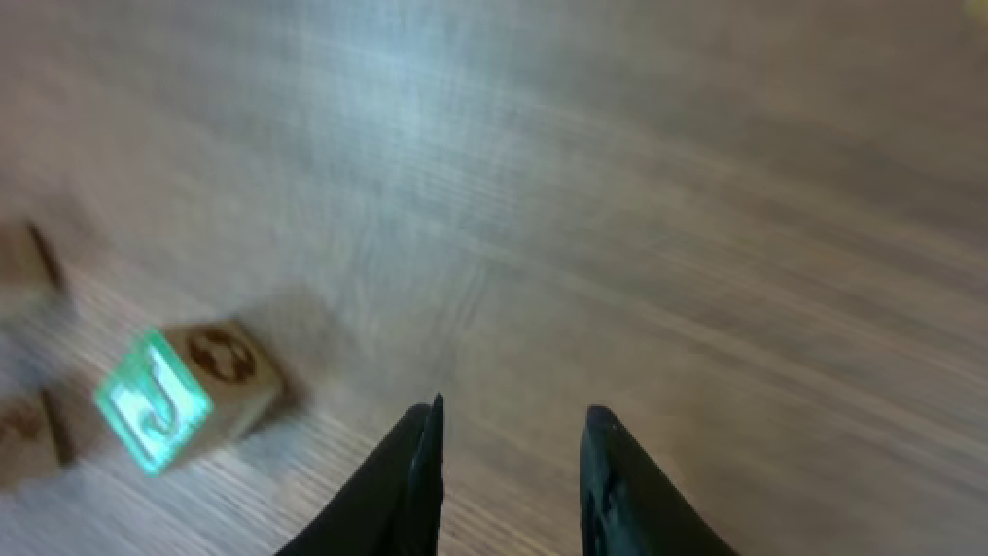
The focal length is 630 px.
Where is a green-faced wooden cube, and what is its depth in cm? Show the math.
Location: (187, 393)
Edge pixels: (147, 333), (225, 442)
Apparent size = √((225 - 147)² + (442 - 333)²) = 134 px
Actual size ≈ 3.8 cm
Distance from the camera = focal length · actual size / apparent size = 630 · 3.8 / 134 = 17.9 cm
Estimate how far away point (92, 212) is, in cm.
21.5
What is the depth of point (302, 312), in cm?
18.9
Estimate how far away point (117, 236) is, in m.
0.21
